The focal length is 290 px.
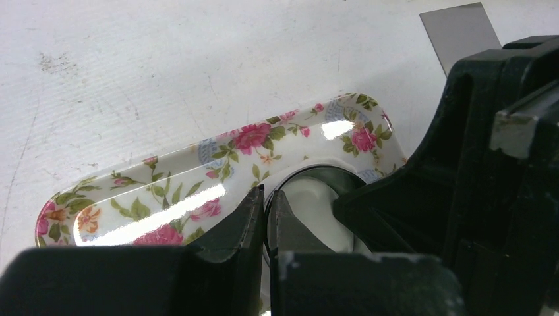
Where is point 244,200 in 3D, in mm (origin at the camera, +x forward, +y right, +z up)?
(122, -14, -17)

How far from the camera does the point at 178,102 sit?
0.18m

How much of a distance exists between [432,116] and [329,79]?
88 millimetres

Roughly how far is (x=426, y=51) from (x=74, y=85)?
0.26m

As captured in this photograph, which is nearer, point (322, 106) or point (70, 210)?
point (70, 210)

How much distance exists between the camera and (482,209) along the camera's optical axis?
3.12 inches

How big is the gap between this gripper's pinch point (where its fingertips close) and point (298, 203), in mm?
37

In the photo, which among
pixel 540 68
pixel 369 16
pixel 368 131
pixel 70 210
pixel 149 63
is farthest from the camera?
pixel 369 16

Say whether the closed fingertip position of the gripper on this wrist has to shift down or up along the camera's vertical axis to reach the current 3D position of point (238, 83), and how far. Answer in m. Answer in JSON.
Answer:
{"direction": "up", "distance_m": 0.069}

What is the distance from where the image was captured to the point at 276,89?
0.20 meters

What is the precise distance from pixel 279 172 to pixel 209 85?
7.4cm

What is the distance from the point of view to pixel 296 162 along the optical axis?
0.19 metres

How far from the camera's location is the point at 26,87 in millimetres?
164

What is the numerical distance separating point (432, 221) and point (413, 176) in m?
0.02

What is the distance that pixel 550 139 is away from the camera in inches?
2.06

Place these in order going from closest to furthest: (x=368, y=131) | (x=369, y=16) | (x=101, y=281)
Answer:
1. (x=101, y=281)
2. (x=368, y=131)
3. (x=369, y=16)

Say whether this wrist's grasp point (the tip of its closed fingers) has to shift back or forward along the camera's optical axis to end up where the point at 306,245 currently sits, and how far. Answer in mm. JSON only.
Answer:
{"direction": "back", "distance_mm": 72}

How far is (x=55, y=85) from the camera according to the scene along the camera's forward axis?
168mm

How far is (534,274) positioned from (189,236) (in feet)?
0.50

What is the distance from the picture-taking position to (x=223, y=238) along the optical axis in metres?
0.08

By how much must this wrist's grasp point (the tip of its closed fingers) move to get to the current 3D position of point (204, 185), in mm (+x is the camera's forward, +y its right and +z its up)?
(25, -40, 2)

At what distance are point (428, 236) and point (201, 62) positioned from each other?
16.6 centimetres

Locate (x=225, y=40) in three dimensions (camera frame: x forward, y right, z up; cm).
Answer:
(19.7, -3.7, 8.4)

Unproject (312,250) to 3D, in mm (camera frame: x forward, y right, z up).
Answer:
(74, 9, -23)

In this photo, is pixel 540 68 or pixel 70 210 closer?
pixel 540 68

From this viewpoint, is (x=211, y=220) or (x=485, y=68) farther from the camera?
(x=211, y=220)

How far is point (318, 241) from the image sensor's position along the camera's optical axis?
0.08 m
